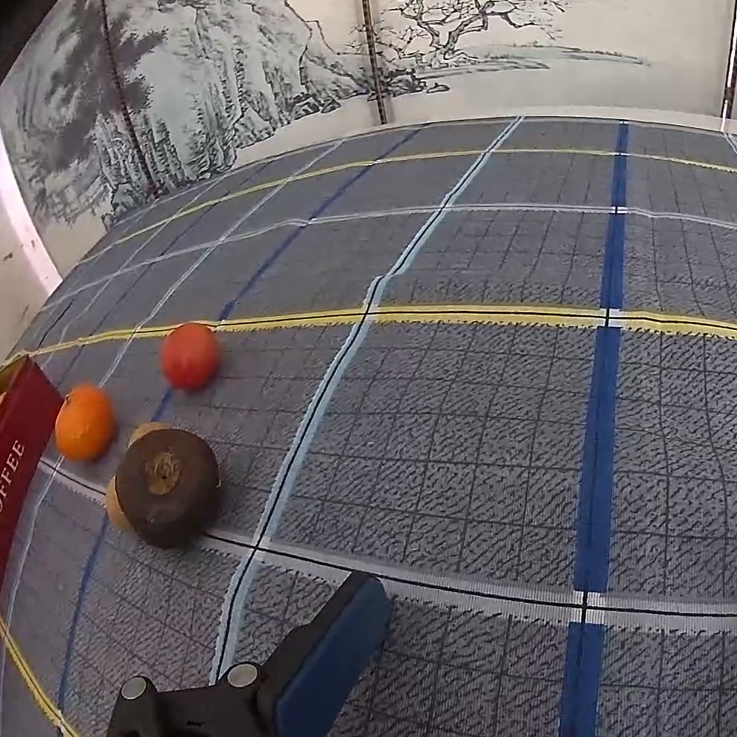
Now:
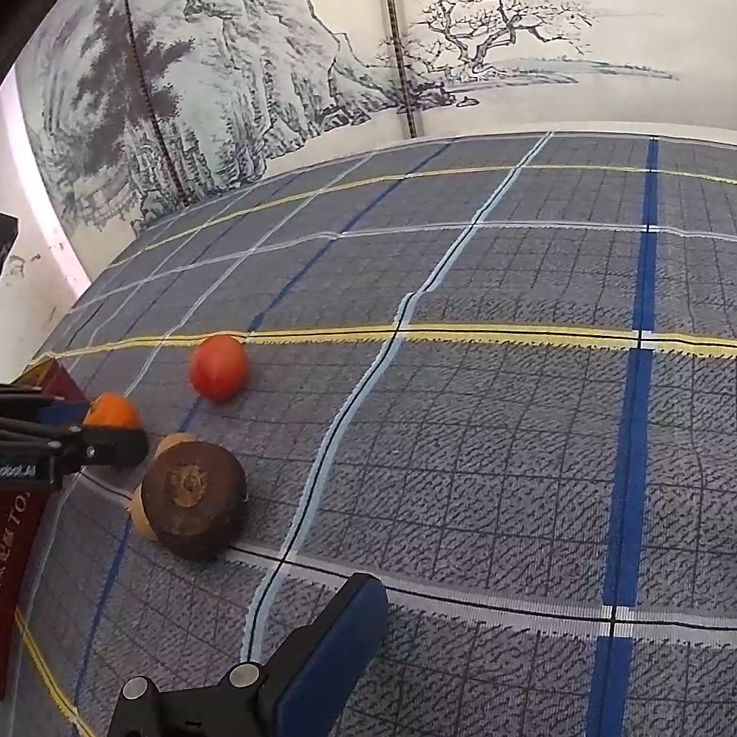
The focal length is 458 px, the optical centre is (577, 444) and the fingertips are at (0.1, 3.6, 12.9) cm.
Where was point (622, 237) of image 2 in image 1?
[590, 219]
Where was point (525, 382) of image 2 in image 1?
[494, 361]
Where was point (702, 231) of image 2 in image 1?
[670, 213]
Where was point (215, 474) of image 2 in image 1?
[188, 461]
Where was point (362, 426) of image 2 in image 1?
[337, 418]
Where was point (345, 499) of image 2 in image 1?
[317, 486]
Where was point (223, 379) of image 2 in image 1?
[195, 367]
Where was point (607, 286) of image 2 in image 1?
[574, 266]
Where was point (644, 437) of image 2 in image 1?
[612, 419]
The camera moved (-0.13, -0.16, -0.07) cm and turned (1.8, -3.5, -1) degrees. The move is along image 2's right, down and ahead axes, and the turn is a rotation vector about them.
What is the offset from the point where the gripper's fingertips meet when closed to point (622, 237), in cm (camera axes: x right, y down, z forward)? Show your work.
In image 1: (590, 219)
Lens distortion: too large to triangulate
Depth: about 22.8 cm
Right of the camera: about 2.4 cm
Down from the camera: about -11.1 cm
From the fingertips = (right, down, depth) - fingertips = (2.4, -11.1, 22.8) - (0.1, 3.6, 12.9) = (2.3, -14.7, 9.9) cm
Between the fingers? no
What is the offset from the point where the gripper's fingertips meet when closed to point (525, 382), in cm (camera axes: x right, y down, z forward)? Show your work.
In image 1: (494, 361)
Lens distortion: small
With the camera's turn undone = (494, 361) rotated by (-1.8, 3.5, 1) degrees = (524, 375)
Disparity in y = 375 - 382 = -7 px, too small to triangulate
Depth: about 16.3 cm
Right of the camera = (x - centre x) * depth / focal length = (525 - 577) * 16.3 / 458 = -1.9 cm
Down from the camera = (y - centre y) * depth / focal length = (382 - 444) * 16.3 / 458 = -2.2 cm
From the fingertips = (right, down, depth) - fingertips = (-1.9, -2.2, 16.3) - (0.1, 3.6, 12.9) = (-2.0, -5.8, 3.4) cm
Between the fingers? no
